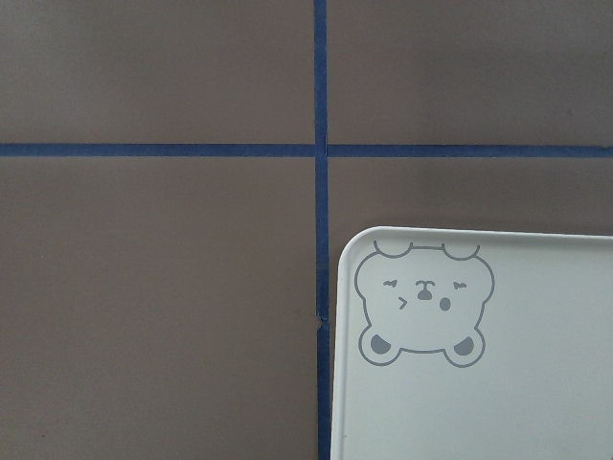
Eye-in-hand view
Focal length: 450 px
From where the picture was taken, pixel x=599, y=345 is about 14.4in away.
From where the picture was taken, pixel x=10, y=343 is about 13.4in away.
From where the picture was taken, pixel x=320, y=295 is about 13.9in away.
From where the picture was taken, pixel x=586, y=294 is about 14.4in away.
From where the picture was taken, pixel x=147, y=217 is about 13.6in away.
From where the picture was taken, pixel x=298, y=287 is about 13.9in away.
